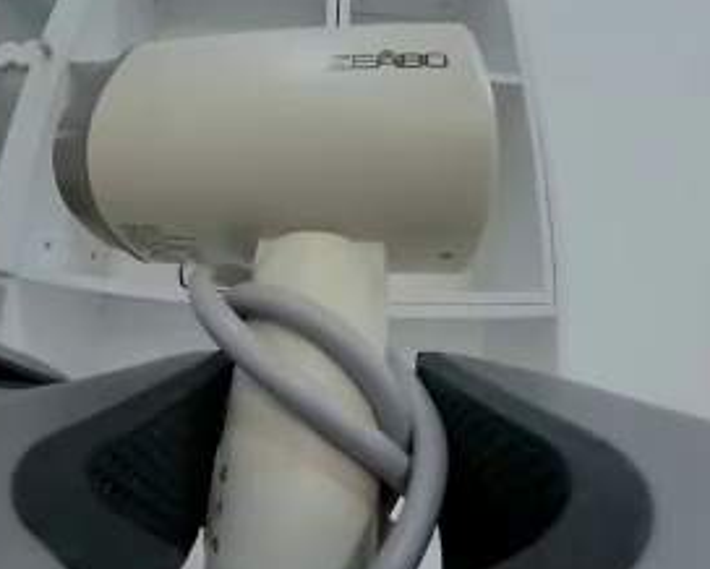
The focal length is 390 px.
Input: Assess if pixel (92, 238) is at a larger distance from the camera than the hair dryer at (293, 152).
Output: yes
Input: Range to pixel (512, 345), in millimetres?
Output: 602 millimetres, roughly.
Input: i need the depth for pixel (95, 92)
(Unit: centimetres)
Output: 9.6 centimetres, roughly.
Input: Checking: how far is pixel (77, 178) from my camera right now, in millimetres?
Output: Pixel (77, 178) sits about 100 millimetres away.
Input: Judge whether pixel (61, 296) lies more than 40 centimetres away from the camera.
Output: yes
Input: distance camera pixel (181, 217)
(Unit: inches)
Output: 4.1 inches or so.
